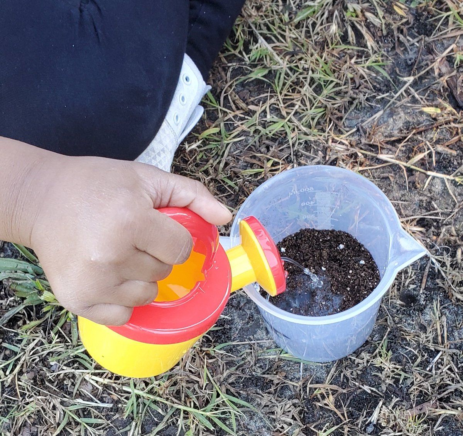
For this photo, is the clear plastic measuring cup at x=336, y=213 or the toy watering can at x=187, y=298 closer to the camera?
toy watering can

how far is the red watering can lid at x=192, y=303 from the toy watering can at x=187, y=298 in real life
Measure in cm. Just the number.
0.5

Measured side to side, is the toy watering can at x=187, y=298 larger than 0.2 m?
no

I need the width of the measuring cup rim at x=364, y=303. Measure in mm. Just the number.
106

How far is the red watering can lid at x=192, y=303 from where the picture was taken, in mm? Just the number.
516

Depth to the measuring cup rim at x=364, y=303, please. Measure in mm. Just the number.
541

